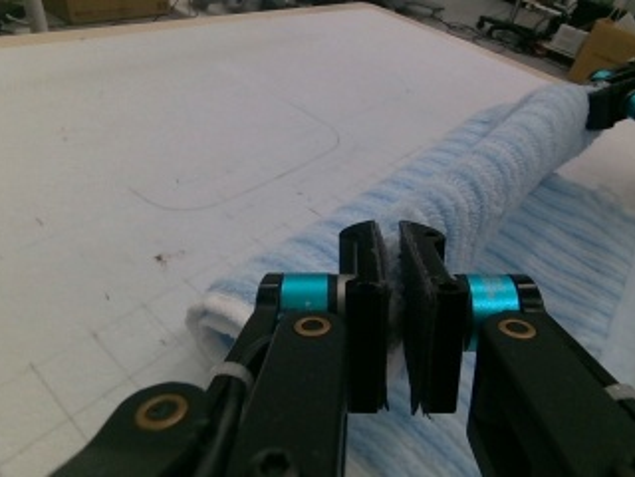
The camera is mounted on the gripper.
> Of point column 562, row 142 and the terry cloth at column 479, row 179, which one is farther from the camera?
point column 562, row 142
> Of point column 380, row 442 and point column 463, row 295, which one is farther from the camera?
point column 380, row 442
> Of point column 461, row 396 and point column 441, row 390, which one is farther from the camera?
point column 461, row 396
> distance camera point column 497, row 318
Answer in inches. Number only.
2.7
> camera to point column 483, row 400 distance pls
Answer in inches. Number only.
2.7
> how far is it the terry cloth at column 479, row 179 to point column 483, row 400
Answer in inches. Number only.
5.2
